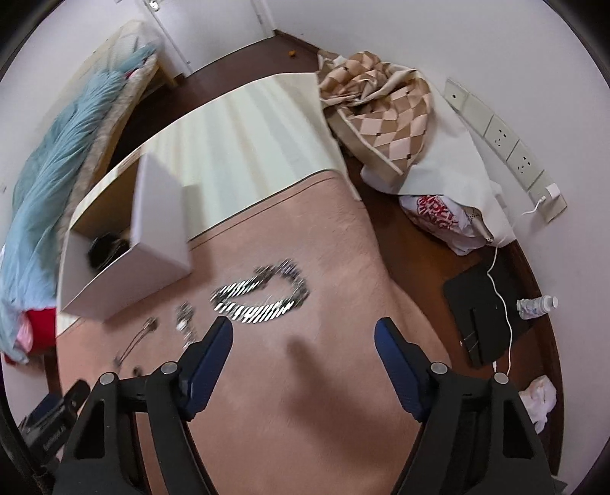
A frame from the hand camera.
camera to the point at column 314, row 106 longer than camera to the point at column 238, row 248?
Yes
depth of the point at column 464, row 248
51.2 centimetres
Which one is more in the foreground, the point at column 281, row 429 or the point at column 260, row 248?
The point at column 281, row 429
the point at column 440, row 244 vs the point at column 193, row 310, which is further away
The point at column 440, row 244
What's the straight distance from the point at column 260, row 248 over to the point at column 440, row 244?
56.4 centimetres
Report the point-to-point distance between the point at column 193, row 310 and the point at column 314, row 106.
31.2 centimetres
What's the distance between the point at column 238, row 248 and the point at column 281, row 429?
15.2 centimetres
